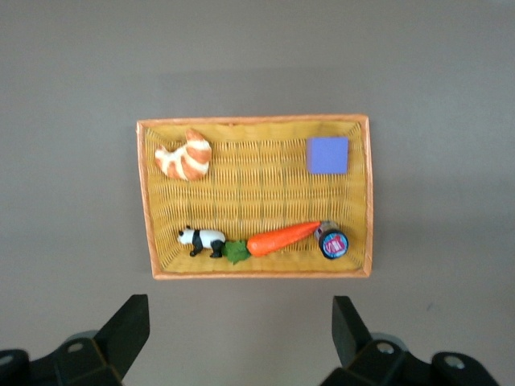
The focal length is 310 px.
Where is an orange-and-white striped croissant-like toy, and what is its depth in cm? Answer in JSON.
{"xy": [187, 164], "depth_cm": 54.6}
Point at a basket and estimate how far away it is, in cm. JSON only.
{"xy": [258, 188], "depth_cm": 59.9}
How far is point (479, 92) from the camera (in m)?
0.57
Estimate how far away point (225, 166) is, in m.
0.59
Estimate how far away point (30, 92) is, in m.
0.59
